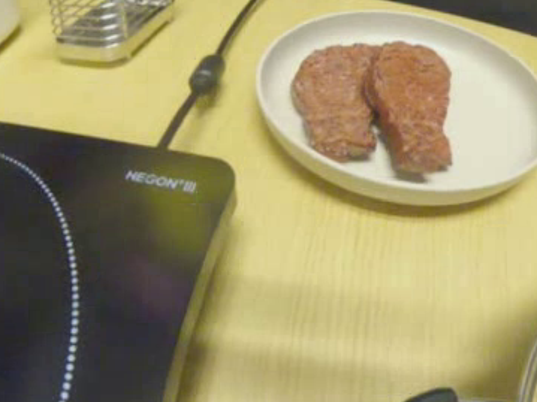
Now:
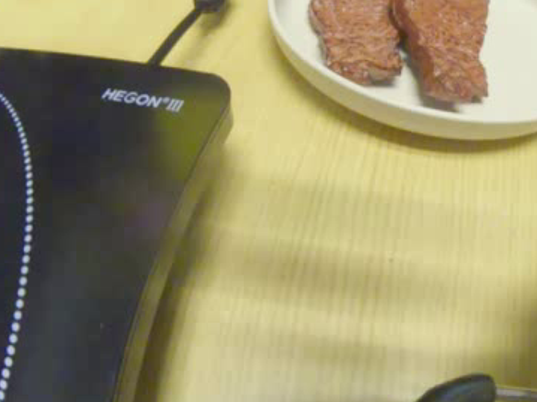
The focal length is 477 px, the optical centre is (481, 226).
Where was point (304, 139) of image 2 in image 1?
[294, 213]
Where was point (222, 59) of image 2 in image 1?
[217, 139]
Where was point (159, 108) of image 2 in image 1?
[176, 189]
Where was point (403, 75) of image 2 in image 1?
[377, 150]
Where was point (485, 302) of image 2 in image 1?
[458, 348]
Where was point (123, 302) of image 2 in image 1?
[159, 356]
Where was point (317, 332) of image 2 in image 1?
[318, 378]
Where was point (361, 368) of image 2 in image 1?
out of view
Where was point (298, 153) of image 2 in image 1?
[289, 225]
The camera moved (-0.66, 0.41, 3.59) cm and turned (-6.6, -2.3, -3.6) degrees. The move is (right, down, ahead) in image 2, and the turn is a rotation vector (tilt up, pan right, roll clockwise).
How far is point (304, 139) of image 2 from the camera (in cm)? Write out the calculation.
Match in image 1: (294, 213)
Lens distortion: too large to triangulate
Depth by eye ~ 21.6 cm
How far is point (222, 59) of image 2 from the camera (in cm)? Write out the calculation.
Match in image 1: (217, 139)
Lens distortion: too large to triangulate
Depth by eye ~ 22.4 cm
